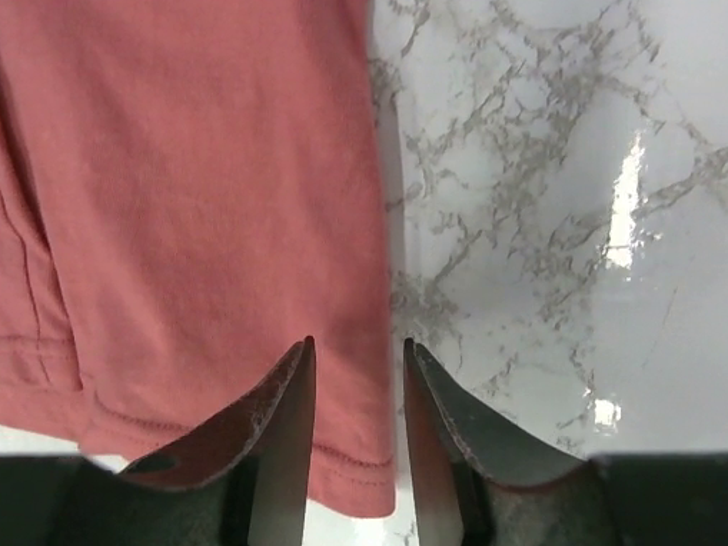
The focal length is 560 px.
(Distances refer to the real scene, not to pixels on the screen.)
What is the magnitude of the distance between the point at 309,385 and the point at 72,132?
11.6 cm

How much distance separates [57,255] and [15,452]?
0.361ft

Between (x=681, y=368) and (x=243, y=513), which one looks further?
(x=681, y=368)

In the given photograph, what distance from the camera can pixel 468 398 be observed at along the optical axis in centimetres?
10.3

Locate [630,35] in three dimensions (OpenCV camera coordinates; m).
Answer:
(0.059, -0.053, 0.123)

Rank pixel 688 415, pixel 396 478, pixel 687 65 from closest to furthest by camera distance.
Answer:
pixel 687 65 → pixel 688 415 → pixel 396 478

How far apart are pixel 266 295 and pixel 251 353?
0.022 m

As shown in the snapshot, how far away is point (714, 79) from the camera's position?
0.396 feet

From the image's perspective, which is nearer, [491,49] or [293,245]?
[491,49]

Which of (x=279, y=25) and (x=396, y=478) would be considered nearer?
(x=279, y=25)

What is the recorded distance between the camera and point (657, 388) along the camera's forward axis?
0.144 m

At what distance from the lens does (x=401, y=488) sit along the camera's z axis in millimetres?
179

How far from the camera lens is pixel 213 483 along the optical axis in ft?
0.186

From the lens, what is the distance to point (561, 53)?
129 mm

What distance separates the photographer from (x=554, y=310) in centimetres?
14.7

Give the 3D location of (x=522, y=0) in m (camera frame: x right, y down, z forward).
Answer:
(0.036, -0.063, 0.128)

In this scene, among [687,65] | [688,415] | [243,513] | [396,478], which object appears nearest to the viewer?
[243,513]

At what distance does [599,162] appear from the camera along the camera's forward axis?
0.133 metres

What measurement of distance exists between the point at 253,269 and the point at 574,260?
91mm

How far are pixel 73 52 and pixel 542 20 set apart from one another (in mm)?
134

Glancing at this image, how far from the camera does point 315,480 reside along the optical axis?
178 millimetres

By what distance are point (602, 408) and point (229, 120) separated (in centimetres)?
13.0

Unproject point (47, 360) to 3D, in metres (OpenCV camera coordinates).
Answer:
(-0.121, 0.034, 0.212)
